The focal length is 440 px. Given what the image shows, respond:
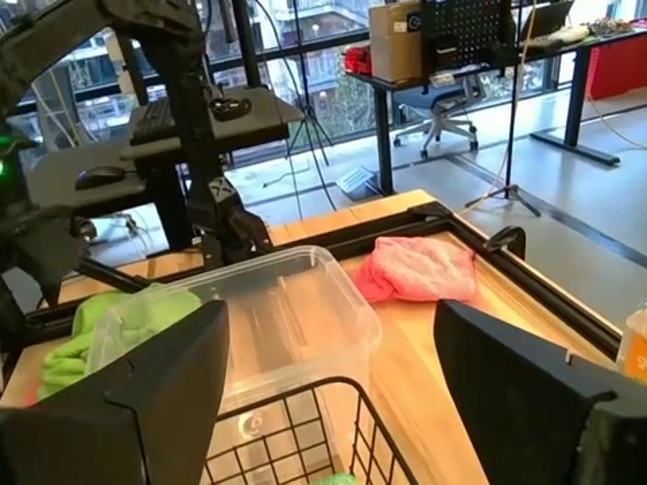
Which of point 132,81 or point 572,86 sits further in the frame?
point 572,86

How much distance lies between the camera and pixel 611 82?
376.9 cm

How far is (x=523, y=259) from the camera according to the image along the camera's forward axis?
0.70 m

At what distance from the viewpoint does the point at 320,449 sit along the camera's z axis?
397 millimetres

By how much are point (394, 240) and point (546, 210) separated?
2202 mm

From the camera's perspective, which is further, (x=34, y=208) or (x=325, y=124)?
(x=325, y=124)

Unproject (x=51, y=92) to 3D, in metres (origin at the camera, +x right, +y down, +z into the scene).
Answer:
(-1.794, -0.993, 2.762)

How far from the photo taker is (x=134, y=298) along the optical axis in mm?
468

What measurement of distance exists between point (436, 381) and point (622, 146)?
3.40 m

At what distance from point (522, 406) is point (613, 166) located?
3416 mm

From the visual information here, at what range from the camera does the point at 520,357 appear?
0.07m

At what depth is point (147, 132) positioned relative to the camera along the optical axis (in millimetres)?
1031

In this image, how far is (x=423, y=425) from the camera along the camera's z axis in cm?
45.7

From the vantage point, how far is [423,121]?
3732 millimetres

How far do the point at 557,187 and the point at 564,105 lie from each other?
1.66m

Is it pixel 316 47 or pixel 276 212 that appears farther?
pixel 316 47

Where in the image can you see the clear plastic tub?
(276, 303)

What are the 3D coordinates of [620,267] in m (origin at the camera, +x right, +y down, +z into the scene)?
(1.339, 0.113, 2.044)

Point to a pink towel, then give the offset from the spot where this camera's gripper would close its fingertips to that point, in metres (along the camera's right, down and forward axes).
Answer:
(417,267), offset (0.132, 0.018, 0.538)
